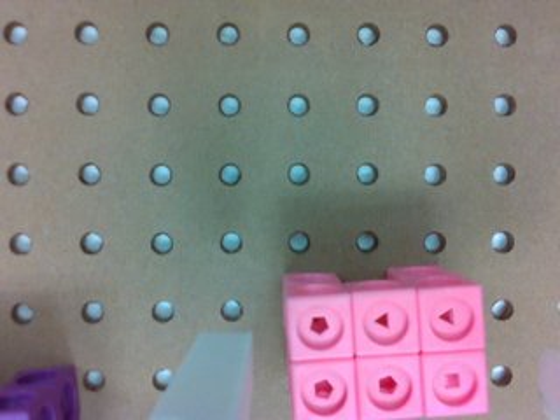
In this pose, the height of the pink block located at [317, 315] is 0.04 meters.
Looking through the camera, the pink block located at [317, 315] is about 0.16 meters away.
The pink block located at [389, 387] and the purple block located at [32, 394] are 0.11 meters apart.
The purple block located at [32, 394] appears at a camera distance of 0.17 meters.
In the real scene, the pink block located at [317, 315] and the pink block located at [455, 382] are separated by 0.05 meters, point to point.
